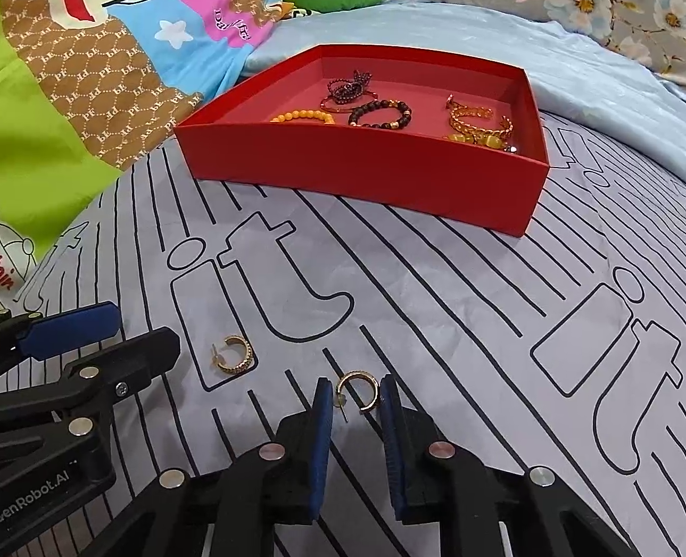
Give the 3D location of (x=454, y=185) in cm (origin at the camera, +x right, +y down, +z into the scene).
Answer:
(5.7, -4.8, 15.8)

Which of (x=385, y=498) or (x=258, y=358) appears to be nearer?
(x=385, y=498)

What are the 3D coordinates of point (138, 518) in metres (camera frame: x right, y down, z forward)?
(-0.045, 0.050, 0.046)

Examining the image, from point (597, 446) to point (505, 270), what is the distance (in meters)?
0.097

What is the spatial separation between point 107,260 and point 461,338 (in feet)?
0.744

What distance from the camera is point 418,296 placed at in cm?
14.8

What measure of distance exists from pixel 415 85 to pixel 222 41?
32.2cm

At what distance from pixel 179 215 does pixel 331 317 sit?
14.1 cm

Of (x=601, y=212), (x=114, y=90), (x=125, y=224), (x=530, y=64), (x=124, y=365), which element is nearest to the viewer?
(x=124, y=365)

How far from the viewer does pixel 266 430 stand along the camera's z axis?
0.383 ft

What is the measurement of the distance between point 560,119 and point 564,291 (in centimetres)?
25.6

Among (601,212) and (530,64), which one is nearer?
(601,212)

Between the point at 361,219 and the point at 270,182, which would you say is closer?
the point at 361,219

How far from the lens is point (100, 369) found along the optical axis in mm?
80

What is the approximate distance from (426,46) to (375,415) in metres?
0.441

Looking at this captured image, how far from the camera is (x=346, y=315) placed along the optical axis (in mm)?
145

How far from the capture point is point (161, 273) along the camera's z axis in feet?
0.574

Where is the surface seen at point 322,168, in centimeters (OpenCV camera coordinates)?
(-1.2, -6.4, 18.4)

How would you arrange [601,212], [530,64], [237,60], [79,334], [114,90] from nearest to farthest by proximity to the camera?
[79,334], [601,212], [114,90], [530,64], [237,60]

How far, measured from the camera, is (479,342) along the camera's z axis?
130 mm

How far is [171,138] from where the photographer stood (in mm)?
305

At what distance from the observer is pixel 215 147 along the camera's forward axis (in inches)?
7.88

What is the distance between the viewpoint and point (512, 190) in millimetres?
145
